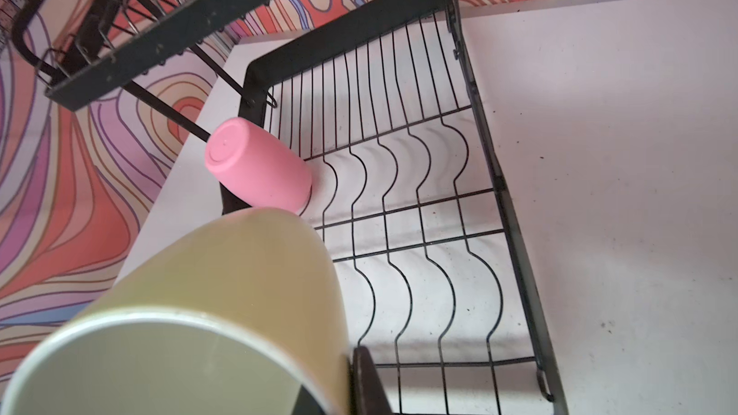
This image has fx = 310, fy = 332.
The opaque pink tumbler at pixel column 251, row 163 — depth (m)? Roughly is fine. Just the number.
0.29
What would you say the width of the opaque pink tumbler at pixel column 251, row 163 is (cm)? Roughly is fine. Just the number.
7
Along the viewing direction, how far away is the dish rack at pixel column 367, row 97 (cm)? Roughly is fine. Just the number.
38
